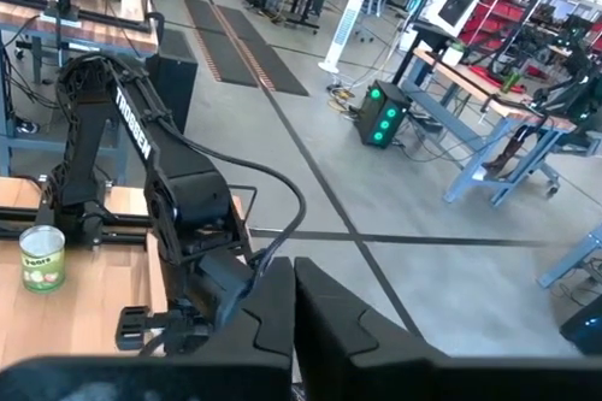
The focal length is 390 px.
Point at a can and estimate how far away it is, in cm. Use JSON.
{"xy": [42, 240], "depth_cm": 64.3}
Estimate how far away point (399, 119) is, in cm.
382.5
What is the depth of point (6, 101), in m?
1.825
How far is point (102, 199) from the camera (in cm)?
86.6
